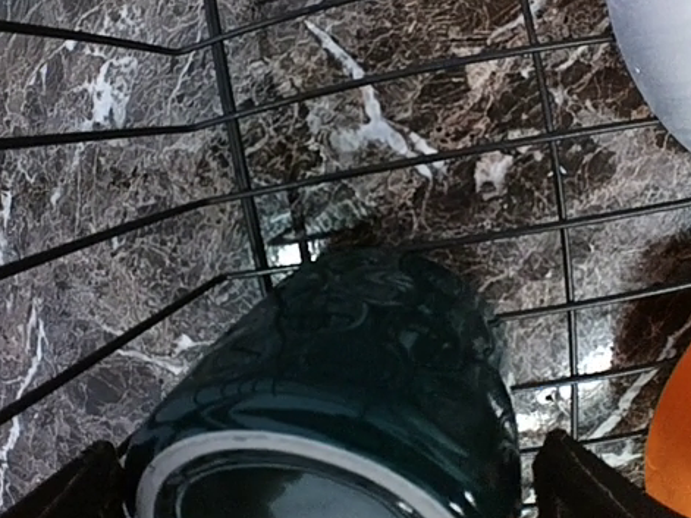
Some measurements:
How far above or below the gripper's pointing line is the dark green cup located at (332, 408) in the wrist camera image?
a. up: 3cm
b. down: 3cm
a.
